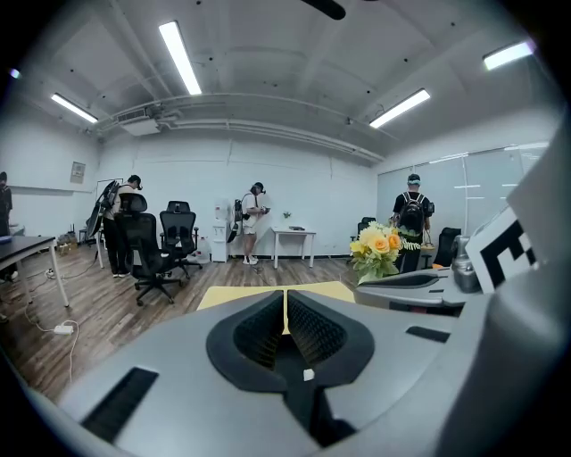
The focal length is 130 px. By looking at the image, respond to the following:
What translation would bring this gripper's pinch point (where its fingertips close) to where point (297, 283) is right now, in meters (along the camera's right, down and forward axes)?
(0.191, 0.819, 1.872)

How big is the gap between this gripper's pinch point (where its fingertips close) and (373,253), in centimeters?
27.8

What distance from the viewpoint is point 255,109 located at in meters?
2.440

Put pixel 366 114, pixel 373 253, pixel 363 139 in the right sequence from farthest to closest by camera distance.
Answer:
1. pixel 363 139
2. pixel 366 114
3. pixel 373 253

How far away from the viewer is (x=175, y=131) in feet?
7.301

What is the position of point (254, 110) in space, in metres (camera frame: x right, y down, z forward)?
(-0.672, -2.628, 2.446)

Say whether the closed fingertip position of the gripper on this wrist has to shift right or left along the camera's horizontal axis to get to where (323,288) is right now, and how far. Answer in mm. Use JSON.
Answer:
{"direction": "right", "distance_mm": 161}

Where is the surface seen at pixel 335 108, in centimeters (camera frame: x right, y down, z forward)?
(119.9, -282.3, 249.4)

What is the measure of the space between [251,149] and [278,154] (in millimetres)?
618

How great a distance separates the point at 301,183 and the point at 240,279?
2.306m

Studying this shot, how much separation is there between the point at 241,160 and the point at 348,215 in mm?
2849

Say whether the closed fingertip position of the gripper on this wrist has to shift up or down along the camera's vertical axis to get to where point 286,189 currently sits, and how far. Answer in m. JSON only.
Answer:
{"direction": "up", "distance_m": 0.867}

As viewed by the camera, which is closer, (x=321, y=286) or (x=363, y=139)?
(x=321, y=286)

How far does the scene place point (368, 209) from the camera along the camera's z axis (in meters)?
3.349

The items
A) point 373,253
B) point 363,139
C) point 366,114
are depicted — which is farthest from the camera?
point 363,139

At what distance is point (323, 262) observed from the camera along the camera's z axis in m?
2.928

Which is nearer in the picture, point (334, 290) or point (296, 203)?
point (334, 290)

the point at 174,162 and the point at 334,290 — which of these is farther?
the point at 174,162

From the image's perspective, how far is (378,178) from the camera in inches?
124.24

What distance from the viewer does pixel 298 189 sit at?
2941 millimetres

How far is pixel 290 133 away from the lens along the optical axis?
93.36 inches

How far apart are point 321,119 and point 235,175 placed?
95.24 inches

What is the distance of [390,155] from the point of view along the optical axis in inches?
106.38

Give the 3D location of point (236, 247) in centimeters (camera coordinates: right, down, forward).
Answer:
(-102.4, 44.9, 279.1)

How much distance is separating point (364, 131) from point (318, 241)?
9.931ft

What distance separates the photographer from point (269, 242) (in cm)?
291.7

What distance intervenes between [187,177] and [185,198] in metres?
0.463
